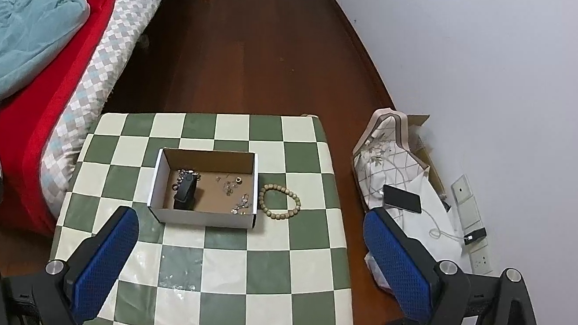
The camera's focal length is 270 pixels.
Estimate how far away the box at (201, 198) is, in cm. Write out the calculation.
True span ~ 13.8 cm
Endpoints: (200, 225), (205, 150)
Span in the image = sqrt((205 - 200)**2 + (225 - 150)**2) = 75 px
Distance from the camera = focal length * true span / span in the image = 270 * 13.8 / 75 = 49.7 cm
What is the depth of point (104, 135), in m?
0.59
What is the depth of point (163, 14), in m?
1.86
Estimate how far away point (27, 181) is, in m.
0.48
